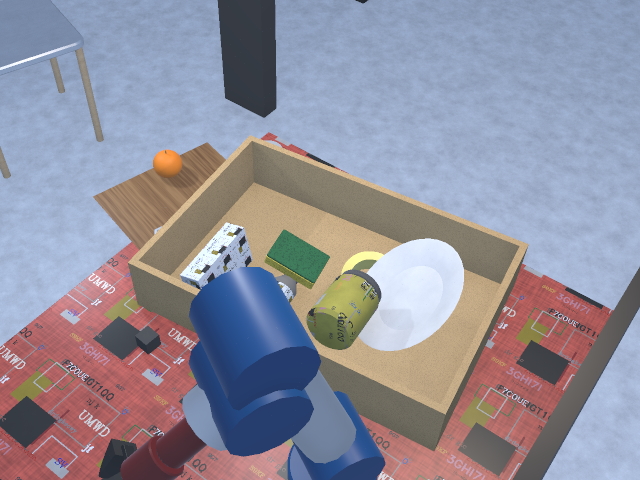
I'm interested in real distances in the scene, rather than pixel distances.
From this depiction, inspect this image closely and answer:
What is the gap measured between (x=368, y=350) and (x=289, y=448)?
0.768ft

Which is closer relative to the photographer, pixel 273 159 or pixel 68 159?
pixel 273 159

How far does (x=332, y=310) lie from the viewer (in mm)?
1216

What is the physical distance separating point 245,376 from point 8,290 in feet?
6.525

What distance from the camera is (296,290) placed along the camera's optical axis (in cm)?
144.7

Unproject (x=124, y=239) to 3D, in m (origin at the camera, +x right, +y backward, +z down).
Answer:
(-0.690, -2.683, -0.002)

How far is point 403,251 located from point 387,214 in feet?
0.525

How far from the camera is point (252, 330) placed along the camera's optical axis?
0.781m

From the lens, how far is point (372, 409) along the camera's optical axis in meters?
1.245

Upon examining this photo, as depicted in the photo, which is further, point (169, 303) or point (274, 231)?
point (274, 231)

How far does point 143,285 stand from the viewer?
1.356 metres

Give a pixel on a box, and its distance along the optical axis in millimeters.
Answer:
(219,256), 1379 millimeters

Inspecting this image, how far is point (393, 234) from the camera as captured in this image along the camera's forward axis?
1532 mm

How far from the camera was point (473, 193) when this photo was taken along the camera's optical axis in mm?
2895

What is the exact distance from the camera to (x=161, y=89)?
128.70 inches

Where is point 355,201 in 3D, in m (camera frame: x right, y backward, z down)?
(0.071, -1.523, -0.077)

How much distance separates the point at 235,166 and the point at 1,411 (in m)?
0.625

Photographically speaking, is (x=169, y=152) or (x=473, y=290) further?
(x=169, y=152)

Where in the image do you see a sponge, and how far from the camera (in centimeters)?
(296,259), 140.0 centimeters
